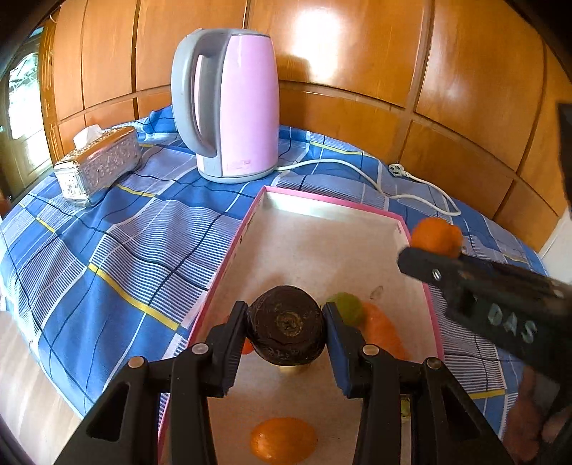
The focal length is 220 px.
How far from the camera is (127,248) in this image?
0.20 m

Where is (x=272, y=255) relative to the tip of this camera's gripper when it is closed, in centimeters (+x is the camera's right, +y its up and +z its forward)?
(-1.1, 2.9, 9.0)

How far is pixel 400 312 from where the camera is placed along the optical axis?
0.19m

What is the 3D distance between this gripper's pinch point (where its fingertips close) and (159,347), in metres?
0.10

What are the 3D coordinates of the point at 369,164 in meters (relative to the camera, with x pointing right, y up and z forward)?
(0.180, 0.180, 0.416)

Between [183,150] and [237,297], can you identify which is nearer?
[237,297]

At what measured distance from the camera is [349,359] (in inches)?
2.82

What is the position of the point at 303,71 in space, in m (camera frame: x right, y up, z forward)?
(0.041, 0.375, 0.351)

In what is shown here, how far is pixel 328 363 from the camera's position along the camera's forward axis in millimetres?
147

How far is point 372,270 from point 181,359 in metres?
0.20

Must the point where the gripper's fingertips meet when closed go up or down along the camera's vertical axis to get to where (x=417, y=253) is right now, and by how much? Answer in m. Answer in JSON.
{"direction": "up", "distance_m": 0.032}

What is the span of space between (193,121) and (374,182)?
32.2 centimetres

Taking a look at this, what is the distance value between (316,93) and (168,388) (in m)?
0.51

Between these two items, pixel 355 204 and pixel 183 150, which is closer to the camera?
pixel 355 204

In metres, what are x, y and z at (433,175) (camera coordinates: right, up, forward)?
(0.361, 0.180, 0.420)

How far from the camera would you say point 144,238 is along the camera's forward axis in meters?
0.22

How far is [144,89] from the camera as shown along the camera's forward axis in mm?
418

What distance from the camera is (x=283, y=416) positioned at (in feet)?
0.38

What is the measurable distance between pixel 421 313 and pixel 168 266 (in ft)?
0.81

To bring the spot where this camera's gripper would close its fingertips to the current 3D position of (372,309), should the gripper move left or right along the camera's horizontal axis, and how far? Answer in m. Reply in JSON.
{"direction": "right", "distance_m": 0.073}

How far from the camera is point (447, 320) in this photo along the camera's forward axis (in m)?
0.18

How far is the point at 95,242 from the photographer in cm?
20.4

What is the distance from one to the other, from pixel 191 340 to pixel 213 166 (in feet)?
0.83

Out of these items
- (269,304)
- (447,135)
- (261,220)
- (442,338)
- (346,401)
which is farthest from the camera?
(447,135)

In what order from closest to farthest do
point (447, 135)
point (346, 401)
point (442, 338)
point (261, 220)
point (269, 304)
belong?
point (269, 304), point (346, 401), point (442, 338), point (261, 220), point (447, 135)

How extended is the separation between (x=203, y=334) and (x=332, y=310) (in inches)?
3.51

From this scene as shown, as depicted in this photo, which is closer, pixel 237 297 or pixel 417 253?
pixel 417 253
